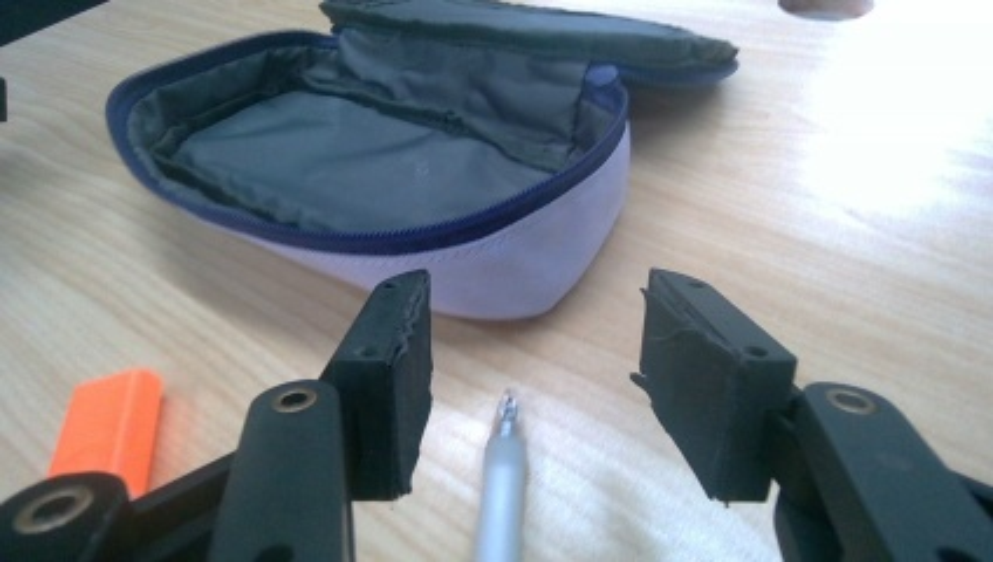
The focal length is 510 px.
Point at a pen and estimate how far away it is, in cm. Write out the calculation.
Pixel: (502, 492)
Endpoints: (484, 475), (526, 480)
Span in the image = sqrt((526 - 484)^2 + (480 - 475)^2) = 42 px
Real span ≈ 1.1 cm
Depth = focal length * real span / span in the image = 510 * 1.1 / 42 = 13.4 cm
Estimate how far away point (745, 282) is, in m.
0.174
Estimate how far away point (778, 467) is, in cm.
7.0
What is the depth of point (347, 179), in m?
0.223
